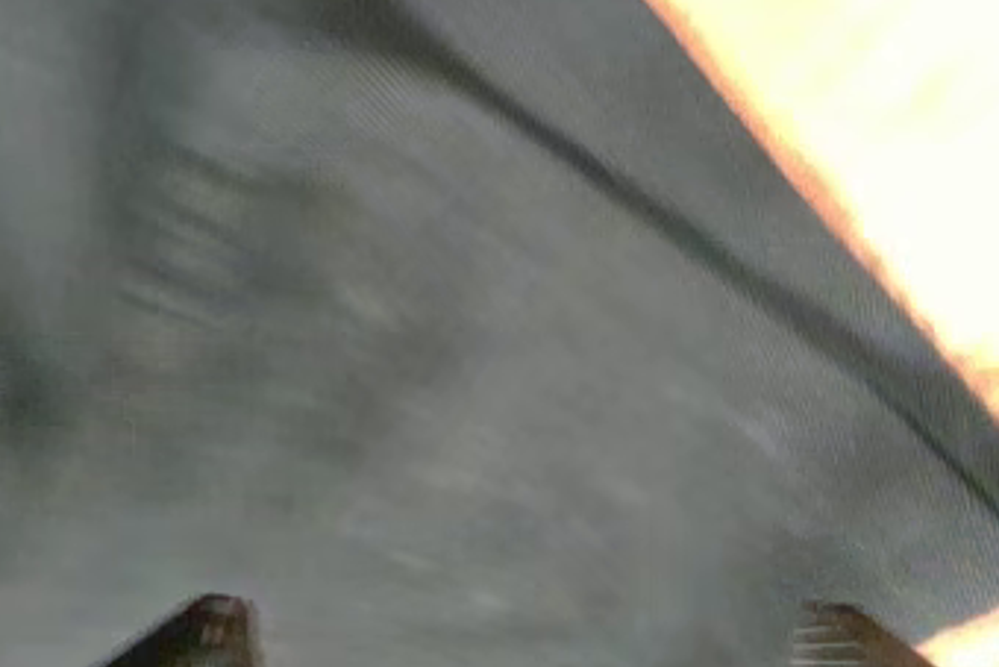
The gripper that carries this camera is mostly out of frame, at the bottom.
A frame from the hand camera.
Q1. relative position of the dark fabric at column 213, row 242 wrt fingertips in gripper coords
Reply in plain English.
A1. Reaching the dark fabric means the fingers travel 5.2 cm to the left, 1.3 cm up and 7.5 cm forward.

